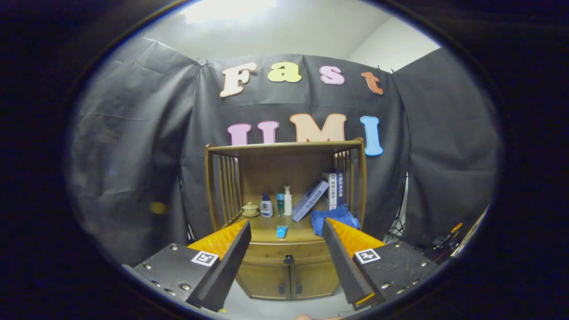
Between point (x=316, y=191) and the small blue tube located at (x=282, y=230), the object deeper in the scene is point (x=316, y=191).
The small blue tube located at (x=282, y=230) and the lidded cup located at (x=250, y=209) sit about 27.1 cm from each other.
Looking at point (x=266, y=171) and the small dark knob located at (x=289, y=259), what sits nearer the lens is the small dark knob located at (x=289, y=259).
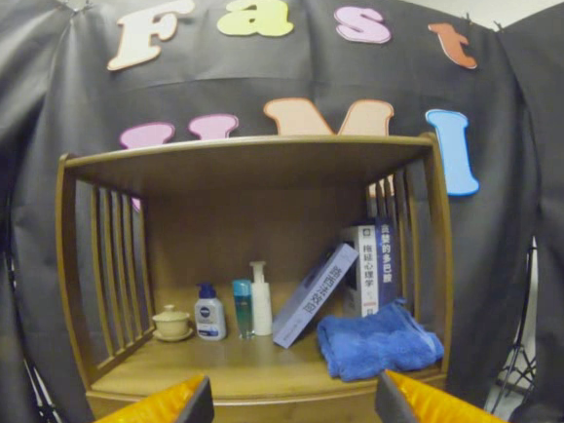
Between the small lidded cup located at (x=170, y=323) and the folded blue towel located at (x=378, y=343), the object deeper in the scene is the small lidded cup.
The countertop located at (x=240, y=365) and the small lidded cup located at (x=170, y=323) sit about 21.1 cm from each other.
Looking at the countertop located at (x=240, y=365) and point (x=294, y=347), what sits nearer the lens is the countertop located at (x=240, y=365).
